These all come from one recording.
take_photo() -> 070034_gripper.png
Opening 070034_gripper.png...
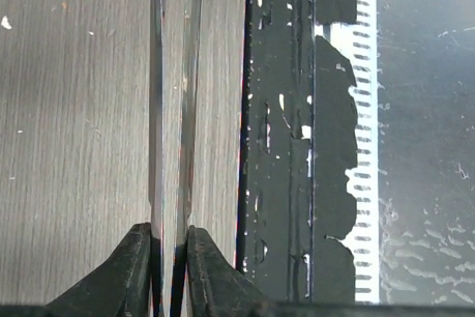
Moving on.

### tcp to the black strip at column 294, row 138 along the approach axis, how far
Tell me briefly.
Looks like 19.3 centimetres.

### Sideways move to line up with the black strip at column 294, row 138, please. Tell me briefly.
Best guess: 10.6 centimetres right.

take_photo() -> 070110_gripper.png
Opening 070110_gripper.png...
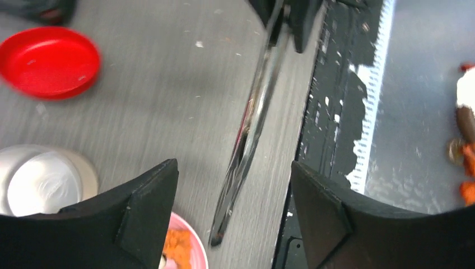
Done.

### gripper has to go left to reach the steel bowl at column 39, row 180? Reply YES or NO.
YES

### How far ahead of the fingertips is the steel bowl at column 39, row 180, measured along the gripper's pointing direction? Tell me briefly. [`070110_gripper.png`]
About 7.7 centimetres, forward only.

